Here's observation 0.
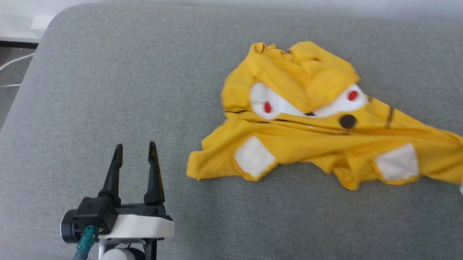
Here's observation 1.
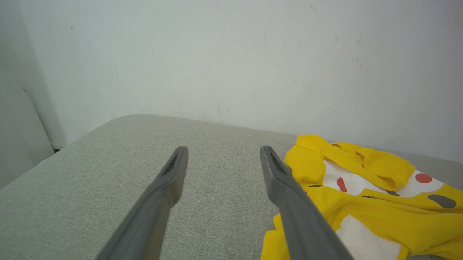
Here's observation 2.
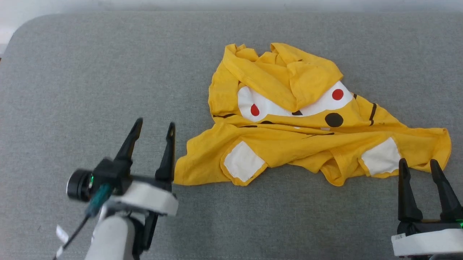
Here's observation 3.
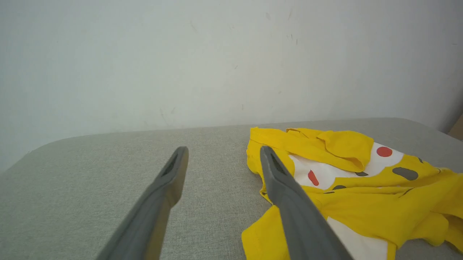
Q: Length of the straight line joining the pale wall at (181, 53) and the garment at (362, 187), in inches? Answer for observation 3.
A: 19.3 inches or so.
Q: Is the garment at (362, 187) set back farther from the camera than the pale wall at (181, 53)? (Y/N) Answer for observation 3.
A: N
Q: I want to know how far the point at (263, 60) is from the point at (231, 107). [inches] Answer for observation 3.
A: Somewhere around 6.9 inches.
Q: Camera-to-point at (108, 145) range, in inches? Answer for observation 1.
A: It's about 14.1 inches away.
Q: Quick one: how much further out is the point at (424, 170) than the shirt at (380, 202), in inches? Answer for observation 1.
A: About 6.0 inches.
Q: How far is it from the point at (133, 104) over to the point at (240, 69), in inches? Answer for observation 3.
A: Straight line: 13.4 inches.
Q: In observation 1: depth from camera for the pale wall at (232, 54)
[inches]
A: Its depth is about 21.7 inches.
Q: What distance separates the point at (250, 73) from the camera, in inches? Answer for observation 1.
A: The depth is 22.5 inches.
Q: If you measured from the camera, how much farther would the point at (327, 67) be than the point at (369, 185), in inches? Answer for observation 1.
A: Depth difference is 10.5 inches.
